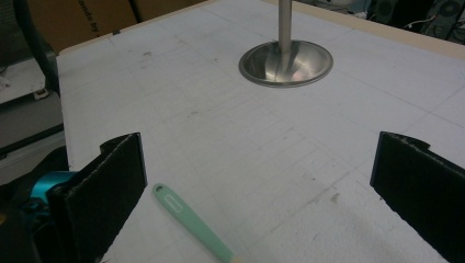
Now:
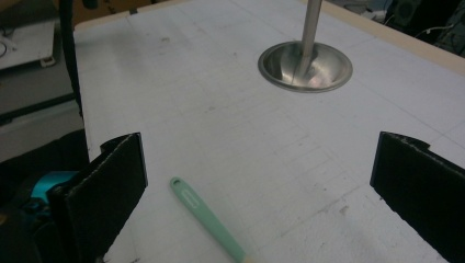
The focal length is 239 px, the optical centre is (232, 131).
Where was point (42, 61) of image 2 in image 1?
[35, 94]
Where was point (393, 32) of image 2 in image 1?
[370, 23]
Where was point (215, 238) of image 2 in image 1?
[201, 241]
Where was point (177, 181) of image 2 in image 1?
[159, 187]
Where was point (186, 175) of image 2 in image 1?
[170, 181]
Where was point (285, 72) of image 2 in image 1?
[268, 71]
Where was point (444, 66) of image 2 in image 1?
[424, 48]
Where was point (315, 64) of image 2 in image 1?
[297, 59]
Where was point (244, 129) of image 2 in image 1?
[227, 129]
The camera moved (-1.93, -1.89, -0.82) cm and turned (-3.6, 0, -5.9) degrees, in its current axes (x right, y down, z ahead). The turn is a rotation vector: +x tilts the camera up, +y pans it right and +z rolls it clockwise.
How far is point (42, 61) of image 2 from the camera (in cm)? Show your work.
In image 1: (35, 94)
Lens distortion: small
With the camera's turn undone = (35, 94) rotated by (3.6, 0, 5.9) degrees = (38, 58)
Parallax in x = 38 - 42 = -4 px, too small to triangulate
Estimated depth ≈ 159.1 cm
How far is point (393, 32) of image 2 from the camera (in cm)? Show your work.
In image 1: (370, 23)
Lens distortion: small
With the camera's turn undone = (370, 23) rotated by (3.6, 0, 5.9) degrees = (385, 20)
Parallax in y = 20 - 32 = -12 px
Pixels from centre = 20 - 131 = -111 px
Depth = (focal length × move down - pixels from centre × move ahead) / parallax = (239 × (-1.89) - (-111) × (-0.82)) / (-12) = (-451.71 - 91.02) / (-12) = -542.73 / (-12) = 45.2 cm
